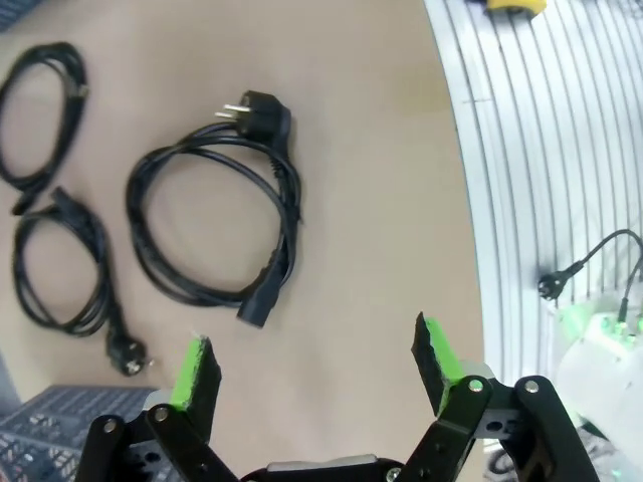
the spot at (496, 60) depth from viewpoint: 0.391 m
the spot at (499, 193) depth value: 0.421 m
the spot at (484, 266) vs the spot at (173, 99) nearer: The spot at (173, 99)
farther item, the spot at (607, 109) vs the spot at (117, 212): The spot at (607, 109)
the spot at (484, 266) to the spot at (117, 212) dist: 0.426 m
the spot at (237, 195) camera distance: 0.293 m
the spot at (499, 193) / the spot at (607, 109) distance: 0.233 m
